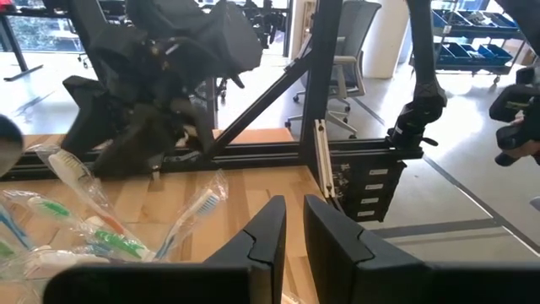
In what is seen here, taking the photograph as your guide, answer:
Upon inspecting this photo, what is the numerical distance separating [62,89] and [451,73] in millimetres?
5734

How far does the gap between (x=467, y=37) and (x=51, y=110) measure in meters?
5.362

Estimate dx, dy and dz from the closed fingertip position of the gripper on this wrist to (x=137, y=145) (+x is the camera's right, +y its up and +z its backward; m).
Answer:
(-0.142, 0.028, -0.158)

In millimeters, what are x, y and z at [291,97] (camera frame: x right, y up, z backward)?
(235, 682, -3276)

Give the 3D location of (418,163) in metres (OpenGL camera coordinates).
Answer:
(1.207, -0.072, -2.230)

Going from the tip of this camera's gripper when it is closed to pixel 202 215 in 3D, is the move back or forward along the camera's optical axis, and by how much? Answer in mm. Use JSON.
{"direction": "forward", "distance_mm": 149}

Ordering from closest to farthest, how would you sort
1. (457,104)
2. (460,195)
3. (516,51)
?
(460,195) → (457,104) → (516,51)

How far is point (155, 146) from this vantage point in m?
0.284

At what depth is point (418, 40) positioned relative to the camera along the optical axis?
1.776 feet

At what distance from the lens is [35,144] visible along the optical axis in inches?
23.52

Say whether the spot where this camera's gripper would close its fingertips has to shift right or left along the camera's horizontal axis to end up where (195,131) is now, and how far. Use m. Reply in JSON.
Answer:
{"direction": "left", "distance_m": 0.088}

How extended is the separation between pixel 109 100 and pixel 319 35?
1.096 ft

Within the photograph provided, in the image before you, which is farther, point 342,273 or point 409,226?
point 409,226

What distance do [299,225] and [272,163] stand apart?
0.172m

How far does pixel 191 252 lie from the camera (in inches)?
15.08

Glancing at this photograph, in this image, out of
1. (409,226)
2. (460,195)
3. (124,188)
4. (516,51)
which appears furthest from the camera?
(516,51)

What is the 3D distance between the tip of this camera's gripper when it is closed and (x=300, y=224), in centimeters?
34.7

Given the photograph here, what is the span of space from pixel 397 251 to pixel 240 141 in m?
0.595

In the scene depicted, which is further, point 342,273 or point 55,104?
point 55,104

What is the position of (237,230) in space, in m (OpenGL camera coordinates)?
(-0.053, -0.117, -0.423)

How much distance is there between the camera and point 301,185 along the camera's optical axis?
52.9 cm

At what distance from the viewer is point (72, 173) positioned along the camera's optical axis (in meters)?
0.264

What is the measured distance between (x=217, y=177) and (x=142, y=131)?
0.910ft

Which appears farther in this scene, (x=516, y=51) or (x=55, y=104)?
(x=516, y=51)

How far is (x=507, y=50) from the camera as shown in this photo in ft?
13.809

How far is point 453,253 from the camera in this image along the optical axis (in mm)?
1451

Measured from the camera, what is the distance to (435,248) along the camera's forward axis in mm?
1479
